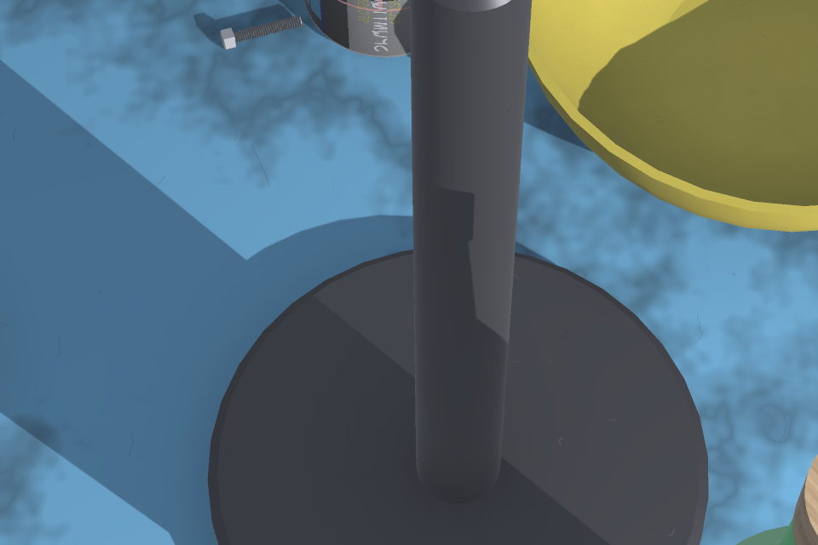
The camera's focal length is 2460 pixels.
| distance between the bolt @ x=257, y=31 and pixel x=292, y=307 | 102 millimeters. |
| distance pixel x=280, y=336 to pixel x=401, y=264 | 42 millimeters. |
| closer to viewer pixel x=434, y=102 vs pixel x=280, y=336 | Pixel x=434, y=102. |
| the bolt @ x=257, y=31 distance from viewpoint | 775 millimeters. |
